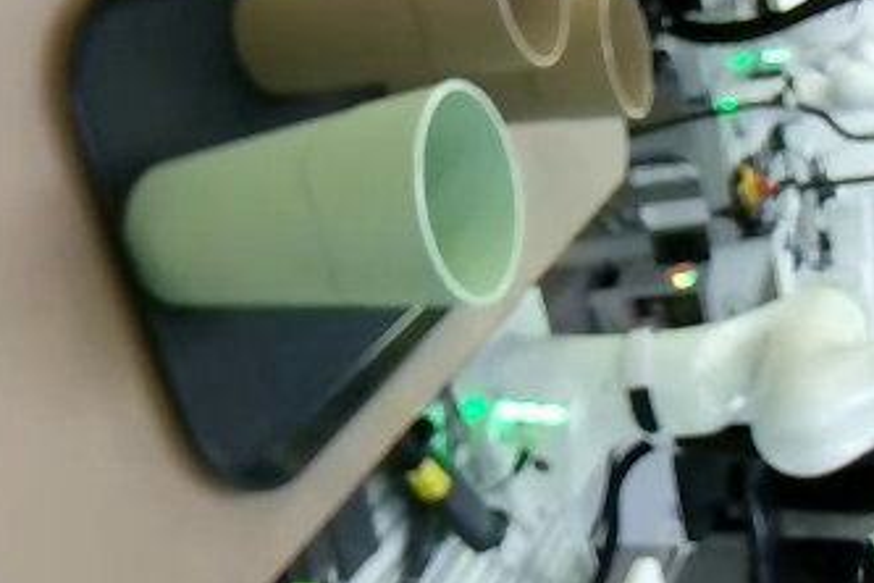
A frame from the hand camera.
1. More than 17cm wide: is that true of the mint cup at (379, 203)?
no
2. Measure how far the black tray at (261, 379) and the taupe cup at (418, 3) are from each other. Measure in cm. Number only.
20.6
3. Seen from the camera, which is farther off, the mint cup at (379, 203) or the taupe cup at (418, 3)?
taupe cup
